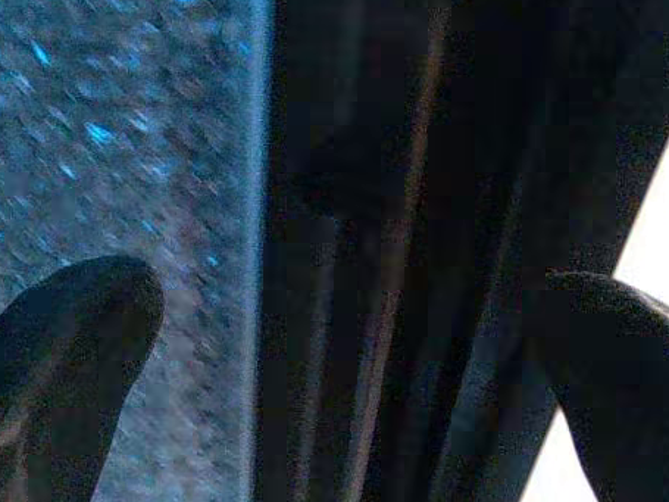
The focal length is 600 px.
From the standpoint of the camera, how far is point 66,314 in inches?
2.78

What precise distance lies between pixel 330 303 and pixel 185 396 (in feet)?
0.161

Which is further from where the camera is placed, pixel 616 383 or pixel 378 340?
pixel 378 340

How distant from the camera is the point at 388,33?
0.096 m

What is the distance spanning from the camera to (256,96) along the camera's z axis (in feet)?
0.332

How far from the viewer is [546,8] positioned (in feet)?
0.318

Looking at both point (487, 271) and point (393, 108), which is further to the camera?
point (487, 271)

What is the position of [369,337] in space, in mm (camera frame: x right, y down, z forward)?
(7, 18, 128)

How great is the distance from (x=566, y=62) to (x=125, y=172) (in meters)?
0.081

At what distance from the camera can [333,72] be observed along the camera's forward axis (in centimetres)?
9.8

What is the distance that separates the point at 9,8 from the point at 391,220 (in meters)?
0.078

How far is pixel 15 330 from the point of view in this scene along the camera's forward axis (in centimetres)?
6.7

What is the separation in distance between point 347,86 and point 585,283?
4.8cm

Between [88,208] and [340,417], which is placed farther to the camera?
[340,417]

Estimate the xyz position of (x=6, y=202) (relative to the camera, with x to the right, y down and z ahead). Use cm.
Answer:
(-6.9, -1.0, 11.9)

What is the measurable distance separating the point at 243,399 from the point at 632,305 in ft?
0.303

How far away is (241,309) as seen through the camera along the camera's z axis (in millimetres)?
128

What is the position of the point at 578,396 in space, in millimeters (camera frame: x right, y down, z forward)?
(35, 21, 90)

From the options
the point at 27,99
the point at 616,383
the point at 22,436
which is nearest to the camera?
the point at 22,436

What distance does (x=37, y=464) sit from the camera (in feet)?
0.195

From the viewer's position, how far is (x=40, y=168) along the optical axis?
0.363 ft

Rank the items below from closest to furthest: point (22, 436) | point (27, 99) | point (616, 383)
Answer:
point (22, 436), point (616, 383), point (27, 99)
